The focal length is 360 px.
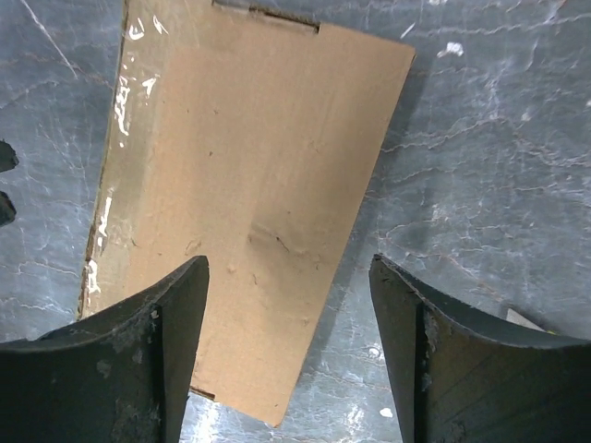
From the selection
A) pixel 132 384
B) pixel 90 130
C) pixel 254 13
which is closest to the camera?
pixel 132 384

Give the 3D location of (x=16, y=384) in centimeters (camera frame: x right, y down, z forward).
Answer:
(-3.8, 2.2, 4.9)

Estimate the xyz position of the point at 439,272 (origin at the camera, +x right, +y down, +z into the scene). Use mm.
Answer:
(77, 27, 191)

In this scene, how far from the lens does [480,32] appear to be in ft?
0.533

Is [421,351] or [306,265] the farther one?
[306,265]

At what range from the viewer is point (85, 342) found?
0.067 meters

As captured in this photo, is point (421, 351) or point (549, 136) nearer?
point (421, 351)

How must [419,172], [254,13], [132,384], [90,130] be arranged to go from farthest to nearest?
[90,130]
[419,172]
[254,13]
[132,384]

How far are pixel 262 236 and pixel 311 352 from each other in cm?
8.9

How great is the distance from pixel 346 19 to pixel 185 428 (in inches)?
11.04

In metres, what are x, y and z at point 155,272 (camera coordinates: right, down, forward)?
(-0.074, 0.027, 0.193)

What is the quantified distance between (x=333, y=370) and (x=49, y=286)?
20.8cm

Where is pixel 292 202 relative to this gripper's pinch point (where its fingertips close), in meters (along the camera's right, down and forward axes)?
(0.001, -0.027, 0.018)

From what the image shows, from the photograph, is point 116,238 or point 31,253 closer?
point 116,238

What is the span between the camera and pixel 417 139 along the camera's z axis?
0.586 ft

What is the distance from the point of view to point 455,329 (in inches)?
3.03

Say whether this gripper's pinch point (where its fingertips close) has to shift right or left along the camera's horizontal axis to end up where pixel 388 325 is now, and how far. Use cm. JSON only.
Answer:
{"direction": "right", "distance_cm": 3.5}

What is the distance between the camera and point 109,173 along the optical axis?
187 millimetres

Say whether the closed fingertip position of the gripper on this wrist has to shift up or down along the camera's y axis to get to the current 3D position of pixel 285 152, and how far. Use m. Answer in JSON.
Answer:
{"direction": "up", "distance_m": 0.049}

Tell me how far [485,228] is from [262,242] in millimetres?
112

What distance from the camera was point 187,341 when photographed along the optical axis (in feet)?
0.394

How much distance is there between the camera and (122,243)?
0.194 metres

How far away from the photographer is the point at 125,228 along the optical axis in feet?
0.628

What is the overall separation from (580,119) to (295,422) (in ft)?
0.755

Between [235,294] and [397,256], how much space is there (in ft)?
0.290

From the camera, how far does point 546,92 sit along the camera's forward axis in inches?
6.36

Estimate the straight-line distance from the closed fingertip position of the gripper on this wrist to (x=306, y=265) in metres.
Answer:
0.025
